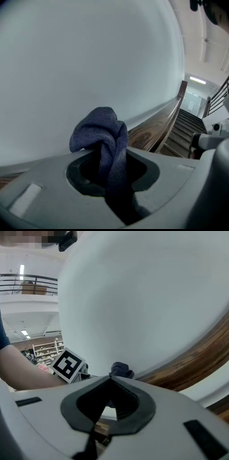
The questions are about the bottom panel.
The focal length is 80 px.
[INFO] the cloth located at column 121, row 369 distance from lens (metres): 0.239
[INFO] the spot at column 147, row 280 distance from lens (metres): 0.176
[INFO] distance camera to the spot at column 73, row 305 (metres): 0.409
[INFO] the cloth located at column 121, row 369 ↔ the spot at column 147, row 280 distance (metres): 0.282
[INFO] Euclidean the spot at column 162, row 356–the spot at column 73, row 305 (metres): 0.522
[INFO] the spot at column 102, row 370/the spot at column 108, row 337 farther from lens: spot at column 102, row 370
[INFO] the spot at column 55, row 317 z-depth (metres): 2.328
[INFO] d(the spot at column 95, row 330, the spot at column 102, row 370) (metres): 0.196
